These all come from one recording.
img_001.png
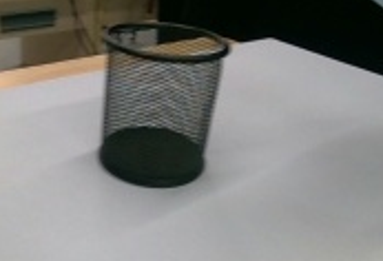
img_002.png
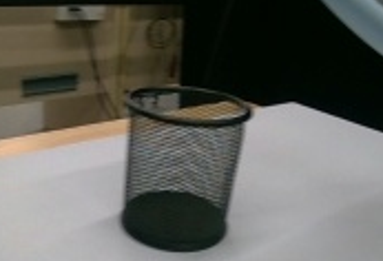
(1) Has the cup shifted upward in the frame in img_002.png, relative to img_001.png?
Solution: No
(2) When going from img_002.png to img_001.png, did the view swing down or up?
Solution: Down
